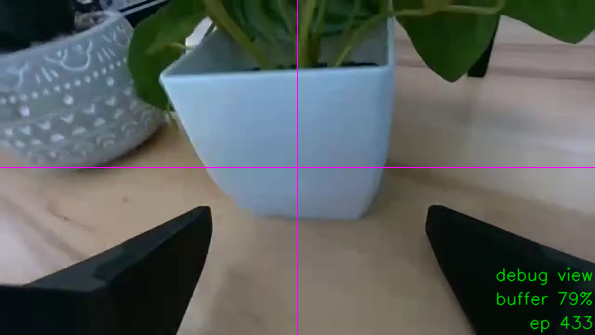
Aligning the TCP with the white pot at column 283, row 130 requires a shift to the left.
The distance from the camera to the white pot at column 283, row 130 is 95 mm.
